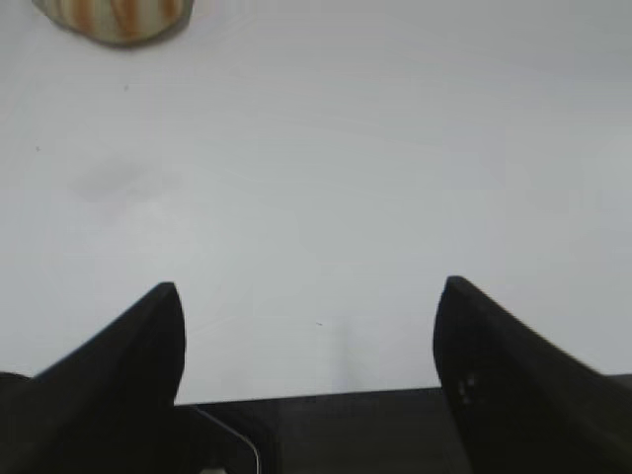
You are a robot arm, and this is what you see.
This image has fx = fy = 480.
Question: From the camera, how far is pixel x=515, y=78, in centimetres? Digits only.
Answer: 33.5

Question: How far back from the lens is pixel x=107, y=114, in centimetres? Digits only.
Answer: 33.4

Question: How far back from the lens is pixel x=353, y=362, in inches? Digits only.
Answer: 11.2

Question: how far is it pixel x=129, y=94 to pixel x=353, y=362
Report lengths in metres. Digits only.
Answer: 0.237

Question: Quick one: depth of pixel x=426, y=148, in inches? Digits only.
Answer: 12.7

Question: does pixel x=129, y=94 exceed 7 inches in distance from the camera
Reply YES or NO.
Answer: YES

